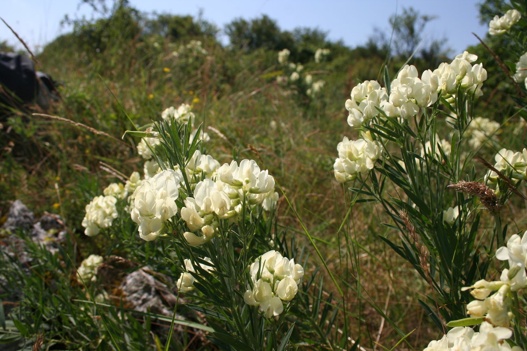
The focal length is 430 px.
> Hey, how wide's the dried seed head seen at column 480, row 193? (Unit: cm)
1.1 cm
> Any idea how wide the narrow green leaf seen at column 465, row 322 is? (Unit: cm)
0.5 cm
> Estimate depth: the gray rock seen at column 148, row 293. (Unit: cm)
76.2 cm
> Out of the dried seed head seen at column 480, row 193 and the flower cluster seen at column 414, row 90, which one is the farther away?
the flower cluster
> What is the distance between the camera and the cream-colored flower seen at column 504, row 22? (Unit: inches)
24.9 in
